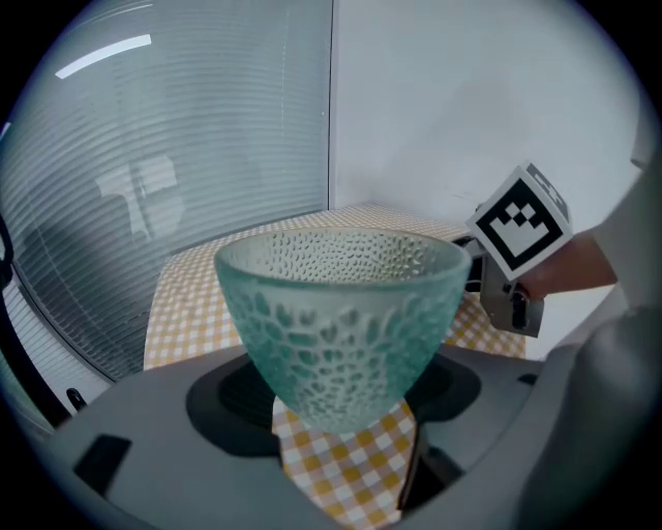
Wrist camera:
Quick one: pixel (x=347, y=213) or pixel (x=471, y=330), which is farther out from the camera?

Pixel (x=347, y=213)

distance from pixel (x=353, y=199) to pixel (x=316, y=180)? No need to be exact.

0.19 m

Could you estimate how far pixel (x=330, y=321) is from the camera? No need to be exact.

0.04 m

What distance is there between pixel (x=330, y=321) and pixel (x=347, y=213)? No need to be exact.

0.52 m

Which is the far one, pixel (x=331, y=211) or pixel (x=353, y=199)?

Pixel (x=353, y=199)

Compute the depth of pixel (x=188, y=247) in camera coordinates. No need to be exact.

0.32 m

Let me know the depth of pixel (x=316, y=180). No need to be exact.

0.51 m

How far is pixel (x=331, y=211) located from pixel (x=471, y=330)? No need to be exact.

0.51 m

